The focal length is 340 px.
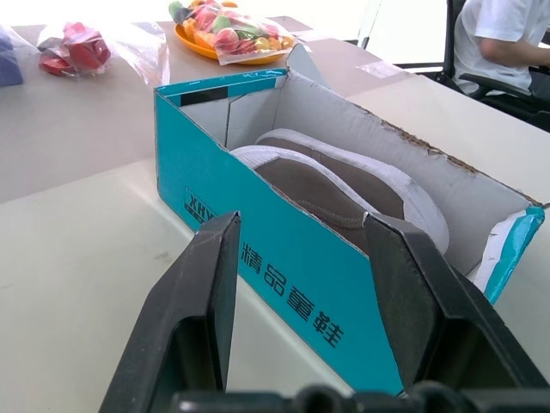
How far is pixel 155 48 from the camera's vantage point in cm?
44.0

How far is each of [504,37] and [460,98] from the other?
0.629 m

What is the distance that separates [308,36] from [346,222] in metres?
0.680

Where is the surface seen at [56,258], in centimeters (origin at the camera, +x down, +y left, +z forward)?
(3.3, 13.9, 21.4)

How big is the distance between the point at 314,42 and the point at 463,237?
0.632 meters

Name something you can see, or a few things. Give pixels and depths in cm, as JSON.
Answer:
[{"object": "seated person", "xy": [507, 44], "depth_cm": 105.8}, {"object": "blue wall", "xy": [284, 285], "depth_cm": 19.8}]

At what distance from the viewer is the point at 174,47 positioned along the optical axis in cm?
53.1

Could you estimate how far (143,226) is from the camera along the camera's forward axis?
248 mm

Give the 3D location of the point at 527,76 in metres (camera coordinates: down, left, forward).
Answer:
(-0.462, -0.892, 1.162)

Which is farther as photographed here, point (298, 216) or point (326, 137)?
point (326, 137)

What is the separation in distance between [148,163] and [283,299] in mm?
182

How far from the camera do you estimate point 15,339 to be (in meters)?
0.173

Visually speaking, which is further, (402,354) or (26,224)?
(26,224)

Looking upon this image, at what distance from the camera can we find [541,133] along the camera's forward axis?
59.2cm

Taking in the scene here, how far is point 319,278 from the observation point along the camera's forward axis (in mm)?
173

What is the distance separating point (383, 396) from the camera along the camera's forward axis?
47mm

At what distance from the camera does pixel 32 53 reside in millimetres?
363

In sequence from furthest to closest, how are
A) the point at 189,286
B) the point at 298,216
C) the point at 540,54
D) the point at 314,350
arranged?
the point at 540,54 > the point at 314,350 > the point at 298,216 > the point at 189,286
